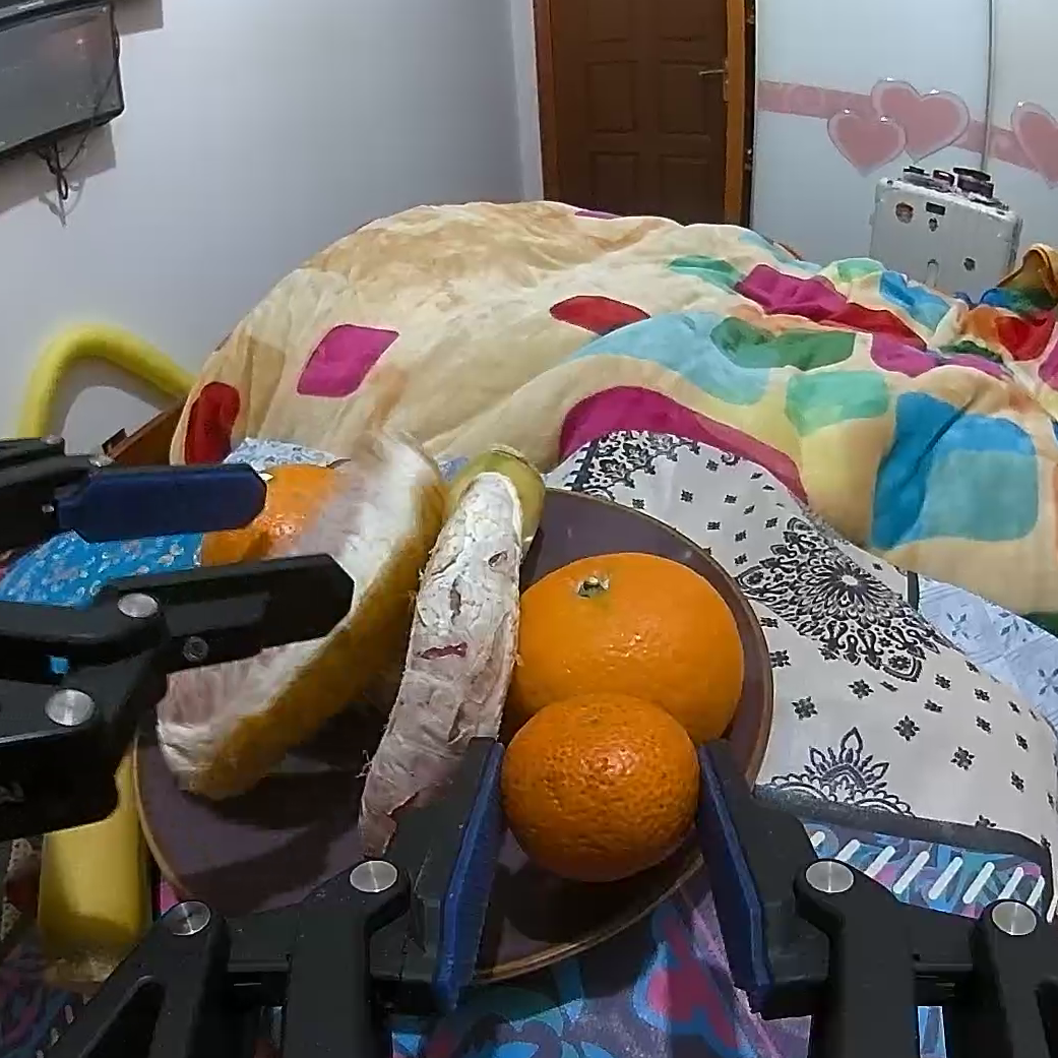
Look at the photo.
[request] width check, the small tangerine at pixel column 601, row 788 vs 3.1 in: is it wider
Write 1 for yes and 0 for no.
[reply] 0
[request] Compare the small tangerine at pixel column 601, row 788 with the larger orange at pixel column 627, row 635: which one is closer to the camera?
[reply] The small tangerine
